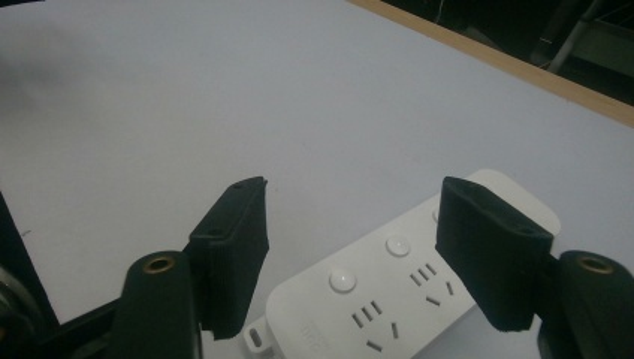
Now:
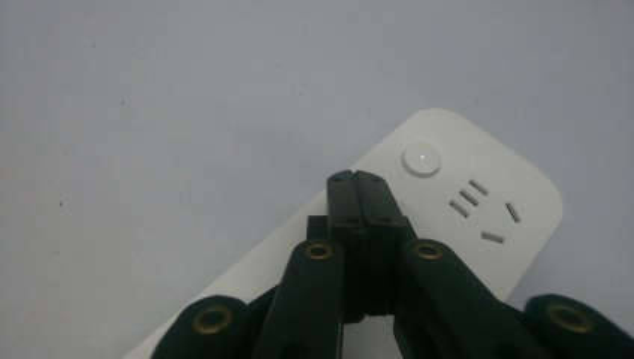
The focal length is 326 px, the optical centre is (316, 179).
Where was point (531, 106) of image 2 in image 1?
[550, 182]
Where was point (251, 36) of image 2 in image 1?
[373, 118]
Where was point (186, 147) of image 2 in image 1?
[340, 172]
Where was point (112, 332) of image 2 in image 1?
[309, 255]
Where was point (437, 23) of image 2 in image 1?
[489, 125]
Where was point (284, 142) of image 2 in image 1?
[396, 178]
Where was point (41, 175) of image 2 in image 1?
[262, 174]
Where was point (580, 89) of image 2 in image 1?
[584, 176]
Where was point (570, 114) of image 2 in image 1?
[576, 190]
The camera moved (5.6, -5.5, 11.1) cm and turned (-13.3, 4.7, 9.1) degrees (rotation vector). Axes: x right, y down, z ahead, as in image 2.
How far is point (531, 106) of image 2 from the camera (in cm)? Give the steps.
In image 1: (550, 182)
Lens distortion: small
Without the rotation = (550, 182) rotated by (13.3, -4.7, -9.1) degrees = (511, 72)
Shift in y = 72 - 106 = -34 px
Pixels from centre = 72 - 179 = -107 px
Depth = (focal length · move down - pixels from centre · move ahead) / shift = (326 · (-5.5) - (-107) · 11.1) / (-34) = (-1793 - (-1187.7)) / (-34) = -605.3 / (-34) = 17.8 cm
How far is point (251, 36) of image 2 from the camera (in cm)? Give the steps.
In image 1: (373, 118)
Lens distortion: small
Without the rotation = (373, 118) rotated by (13.3, -4.7, -9.1) degrees = (332, 29)
Shift in x = 332 - 251 = 81 px
Pixels from centre = 332 - 316 = 16 px
Depth = (focal length · move right - pixels from centre · move ahead) / shift = (326 · 5.6 - 16 · 11.1) / 81 = (1825.6 - 177.6) / 81 = 1648 / 81 = 20.3 cm
